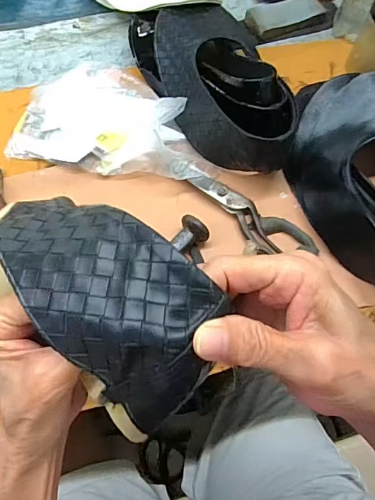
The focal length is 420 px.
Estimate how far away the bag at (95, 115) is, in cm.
49.6
